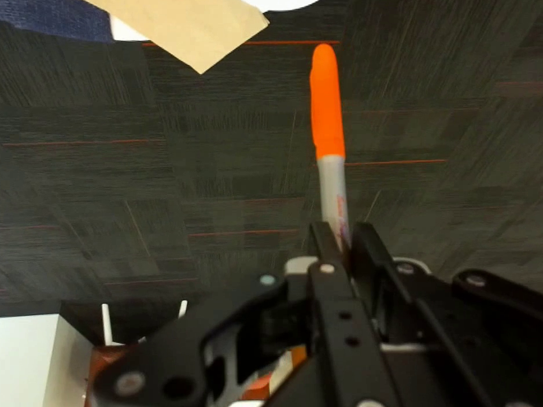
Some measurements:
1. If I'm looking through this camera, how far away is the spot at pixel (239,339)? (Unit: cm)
11.0 centimeters
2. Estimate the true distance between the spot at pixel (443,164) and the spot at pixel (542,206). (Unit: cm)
82.1 centimeters
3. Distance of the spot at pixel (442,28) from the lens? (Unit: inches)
52.3 inches
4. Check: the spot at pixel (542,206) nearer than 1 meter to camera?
no
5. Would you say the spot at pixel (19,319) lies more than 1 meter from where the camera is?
yes
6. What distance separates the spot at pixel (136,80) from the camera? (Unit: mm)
1392 millimeters
